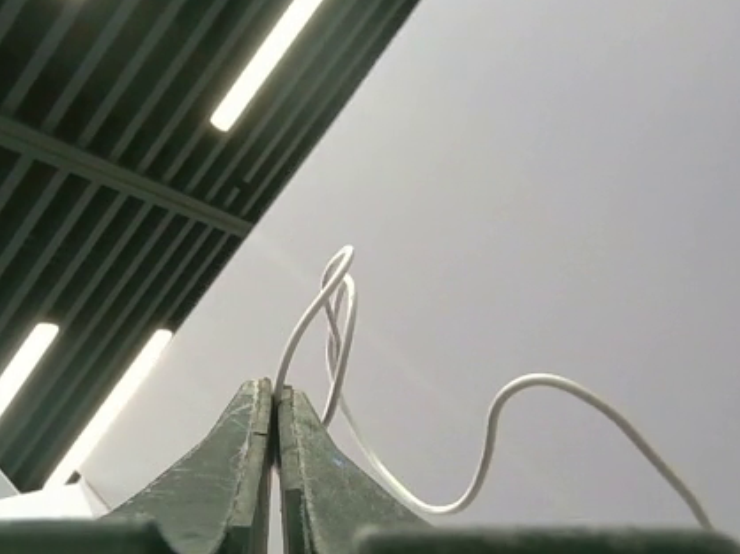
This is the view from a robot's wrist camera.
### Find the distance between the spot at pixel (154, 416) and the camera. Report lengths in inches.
33.1 inches.

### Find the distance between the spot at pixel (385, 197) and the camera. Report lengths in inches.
31.1 inches.

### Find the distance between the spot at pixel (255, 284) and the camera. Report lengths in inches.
32.5 inches.

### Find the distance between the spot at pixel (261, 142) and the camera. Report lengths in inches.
90.9 inches.

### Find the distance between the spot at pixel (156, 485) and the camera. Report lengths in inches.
3.4 inches.

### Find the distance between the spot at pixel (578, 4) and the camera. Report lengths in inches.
29.7 inches.

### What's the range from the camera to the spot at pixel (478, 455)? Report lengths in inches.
29.0 inches.

